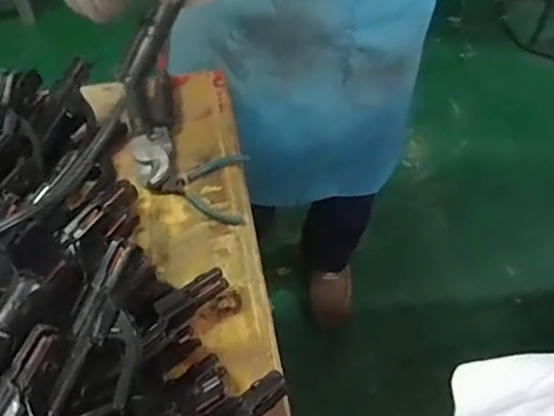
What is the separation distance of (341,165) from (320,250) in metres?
0.545

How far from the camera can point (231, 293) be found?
1.964 ft

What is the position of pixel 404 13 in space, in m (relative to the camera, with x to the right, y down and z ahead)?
(0.170, -0.260, 0.748)

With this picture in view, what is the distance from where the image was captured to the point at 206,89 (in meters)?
0.771

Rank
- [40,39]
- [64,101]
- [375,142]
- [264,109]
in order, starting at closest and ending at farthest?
1. [64,101]
2. [264,109]
3. [375,142]
4. [40,39]

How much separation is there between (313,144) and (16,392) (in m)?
0.638

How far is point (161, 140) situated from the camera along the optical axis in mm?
699

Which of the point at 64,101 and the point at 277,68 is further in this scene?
the point at 277,68

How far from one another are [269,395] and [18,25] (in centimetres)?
127.4

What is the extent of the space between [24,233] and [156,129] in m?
0.279

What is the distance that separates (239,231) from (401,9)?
0.370 meters

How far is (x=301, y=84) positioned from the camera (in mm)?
836

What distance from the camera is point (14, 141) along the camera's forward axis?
0.584 m

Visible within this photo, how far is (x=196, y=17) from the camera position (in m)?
0.763

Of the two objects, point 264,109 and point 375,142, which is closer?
point 264,109

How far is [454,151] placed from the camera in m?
2.003

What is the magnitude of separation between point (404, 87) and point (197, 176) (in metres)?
0.371

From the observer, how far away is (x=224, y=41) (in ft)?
2.496

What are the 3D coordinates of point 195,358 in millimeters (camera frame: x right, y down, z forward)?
(-80, 148, 556)

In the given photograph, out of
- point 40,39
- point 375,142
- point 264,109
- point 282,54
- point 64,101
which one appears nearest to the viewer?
point 64,101

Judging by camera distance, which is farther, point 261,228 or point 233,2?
point 261,228

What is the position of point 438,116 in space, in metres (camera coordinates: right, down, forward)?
(0.580, -0.328, 2.005)

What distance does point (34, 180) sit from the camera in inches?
23.21
